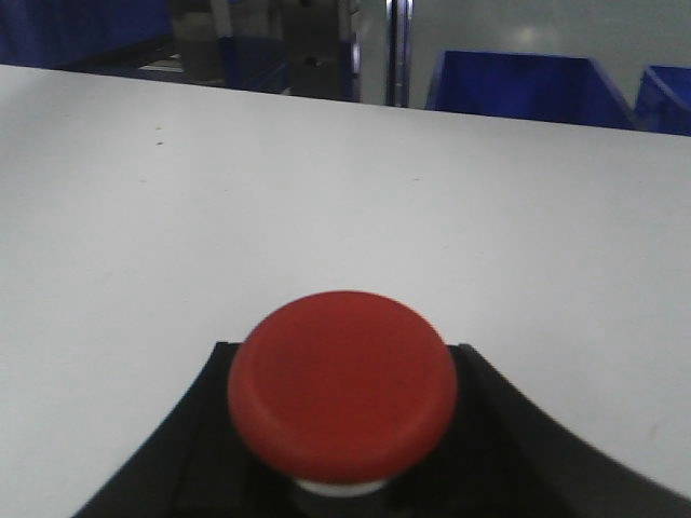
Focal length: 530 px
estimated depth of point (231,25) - 42 centimeters
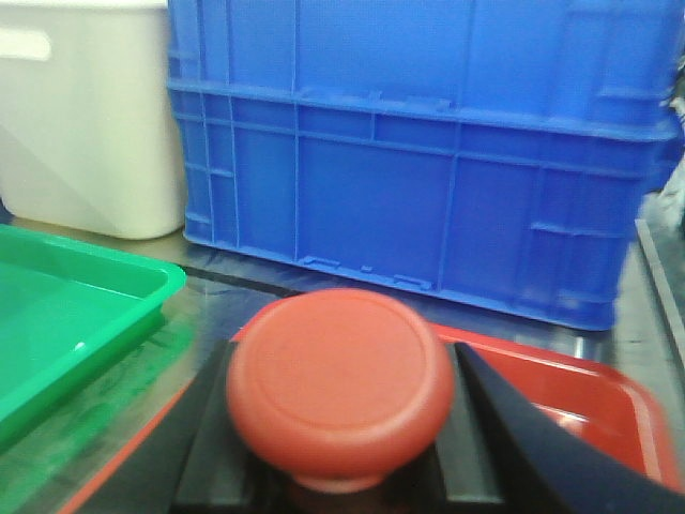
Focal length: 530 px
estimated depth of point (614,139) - 37 centimeters
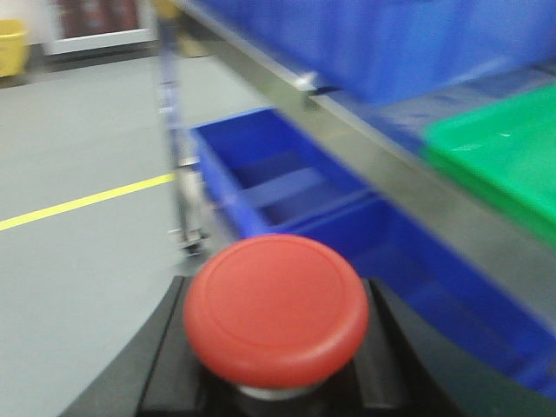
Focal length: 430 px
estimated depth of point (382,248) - 101 centimeters
